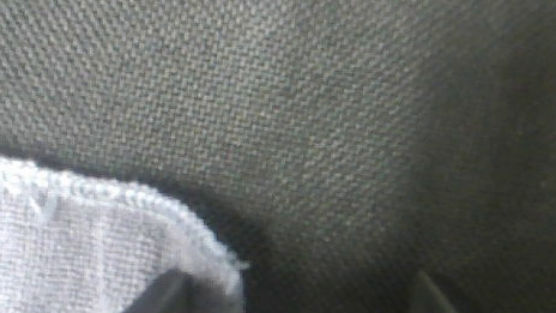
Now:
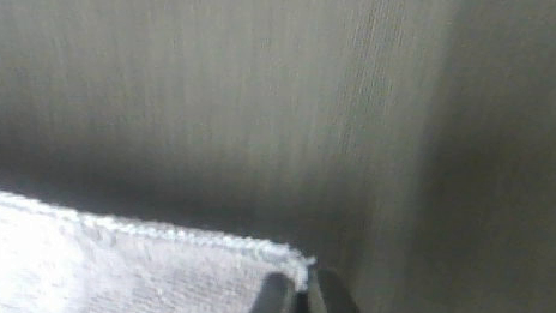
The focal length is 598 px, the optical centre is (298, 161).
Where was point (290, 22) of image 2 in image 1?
out of view
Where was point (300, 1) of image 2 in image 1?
out of view
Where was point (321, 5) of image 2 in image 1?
out of view
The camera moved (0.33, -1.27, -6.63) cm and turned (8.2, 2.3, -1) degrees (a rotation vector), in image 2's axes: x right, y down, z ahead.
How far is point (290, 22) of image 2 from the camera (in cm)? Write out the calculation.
Match in image 1: out of view, so can't triangulate
Estimated depth ≈ 17.4 cm
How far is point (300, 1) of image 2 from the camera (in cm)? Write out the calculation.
Match in image 1: out of view, so can't triangulate
Estimated depth ≈ 17.4 cm
